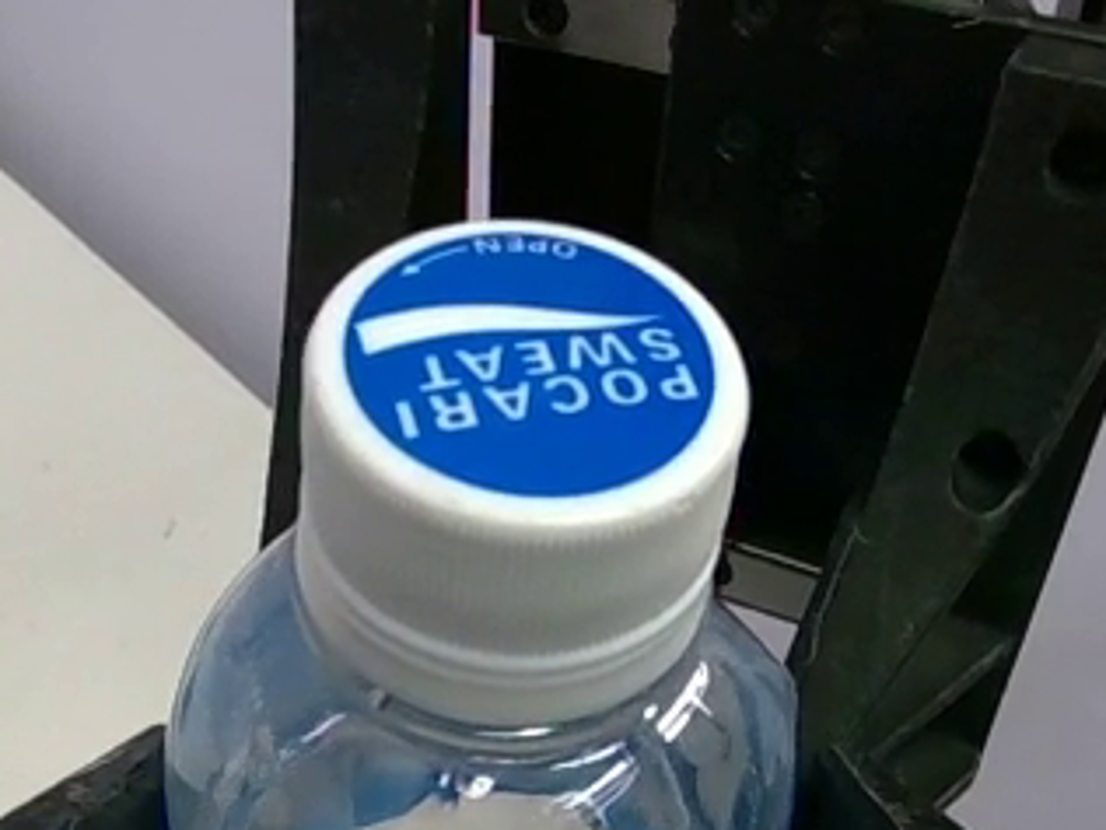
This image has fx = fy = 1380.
If the gripper fingers can only open to 7 centimeters, is the cap seen at [526, 397] narrow enough to fit between them? Answer: yes
Relative to the photo, should the cap seen at [526, 397] be pushed down or up so it arrives at the bottle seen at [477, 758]? Answer: down
